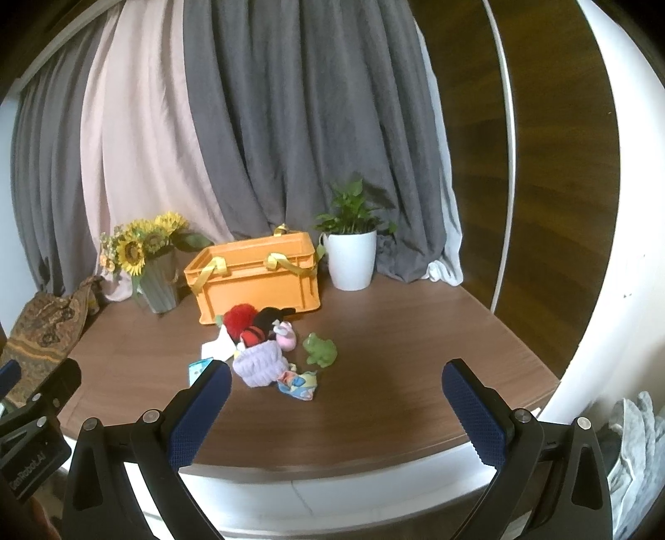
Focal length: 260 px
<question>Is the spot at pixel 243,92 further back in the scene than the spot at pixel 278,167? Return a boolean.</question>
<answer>false</answer>
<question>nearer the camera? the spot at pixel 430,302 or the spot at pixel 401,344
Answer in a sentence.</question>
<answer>In the depth comparison of the spot at pixel 430,302 and the spot at pixel 401,344, the closer one is the spot at pixel 401,344.</answer>
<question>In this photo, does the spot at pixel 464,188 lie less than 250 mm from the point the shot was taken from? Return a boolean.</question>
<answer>false</answer>
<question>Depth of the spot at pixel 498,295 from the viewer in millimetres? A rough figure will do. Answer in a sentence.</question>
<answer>The estimated depth of the spot at pixel 498,295 from the camera is 486 mm.</answer>
